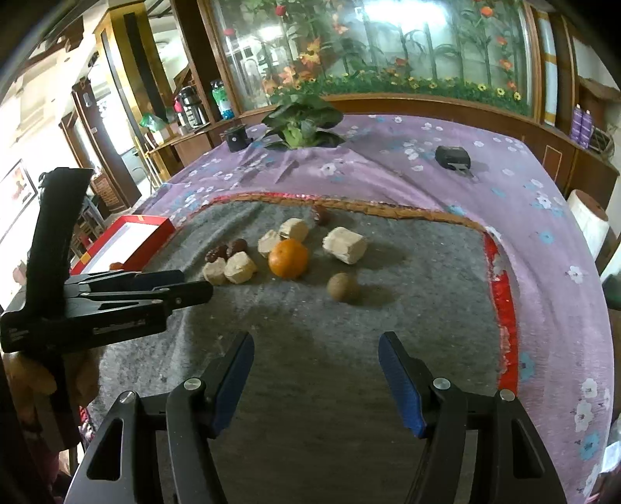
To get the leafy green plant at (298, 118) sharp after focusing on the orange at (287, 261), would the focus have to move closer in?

no

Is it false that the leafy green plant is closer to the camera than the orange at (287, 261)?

yes

